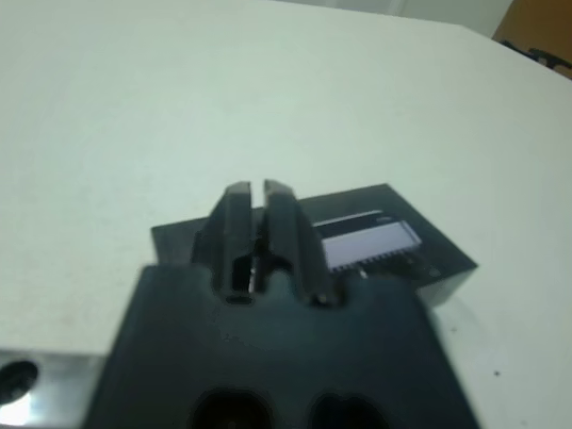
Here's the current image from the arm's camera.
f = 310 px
real distance the spot at <444, 226> to the spot at <25, 322>: 205 millimeters.
the spot at <25, 322> distance to camera: 97 millimeters.
depth of the spot at <444, 226>: 192 millimeters.
the spot at <32, 237> distance from lens: 119 millimeters.
the spot at <457, 72> camera depth: 464 millimeters.
d(the spot at <340, 175>, the spot at <32, 237>): 166 millimeters.
direct distance the spot at <520, 281>–the spot at <457, 72>: 392 millimeters.
